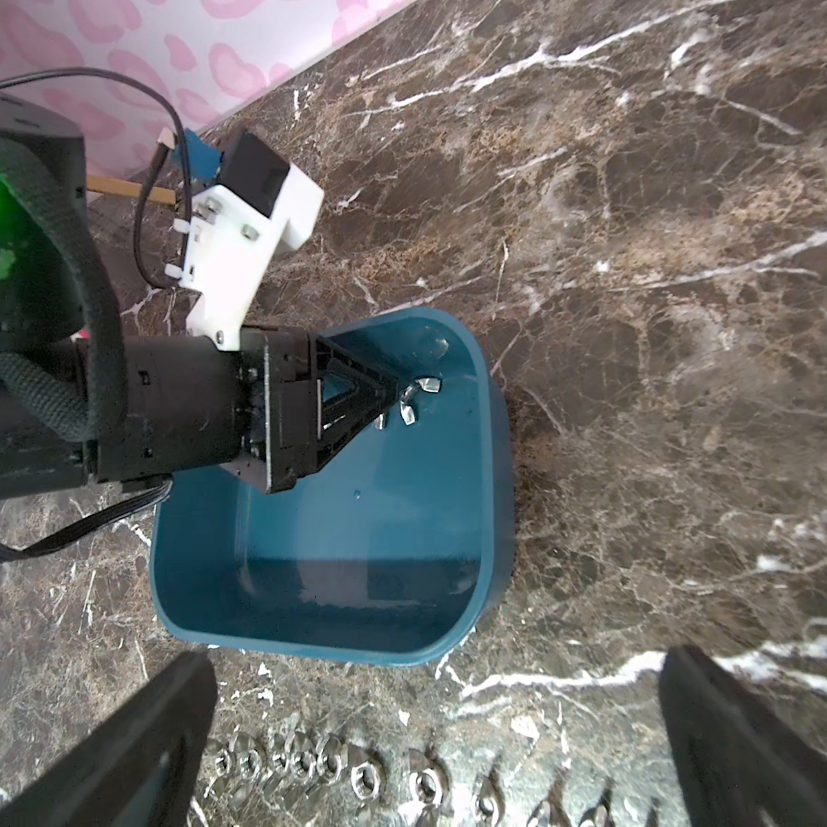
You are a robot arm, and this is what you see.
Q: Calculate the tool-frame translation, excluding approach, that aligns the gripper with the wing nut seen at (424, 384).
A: left by 0.005 meters; down by 0.032 meters
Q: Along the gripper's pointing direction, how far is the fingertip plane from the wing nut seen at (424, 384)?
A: 0.220 meters
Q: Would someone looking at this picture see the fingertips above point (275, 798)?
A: yes
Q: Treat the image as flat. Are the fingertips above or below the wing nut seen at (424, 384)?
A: below
